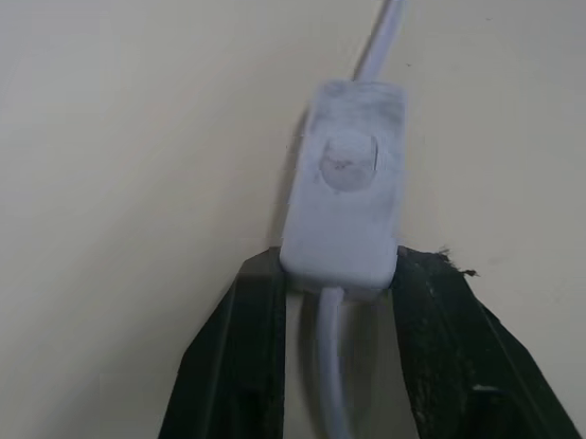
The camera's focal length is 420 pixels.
From this vantage point, how far off is the round button at pixel (345, 164)? In cm, please. Digits only.
9
Figure out whether the spot at (308, 191) or the spot at (274, 323) is nearer the camera.
spot at (274, 323)
What's nearer the camera in this picture, the spot at (203, 208) or the spot at (375, 34)?
spot at (203, 208)
How far does the round button at pixel (345, 164) sit from the spot at (274, 323)? In cm, please. Digits only.
4
Estimate the distance from the camera to the spot at (272, 193). In cm, please. Digits only.
12
How far into the scene is the spot at (433, 435), counting from the camera? In cm, please. Digits only.
7
camera to the spot at (476, 309) distance pls
In cm, please. Digits only.
7
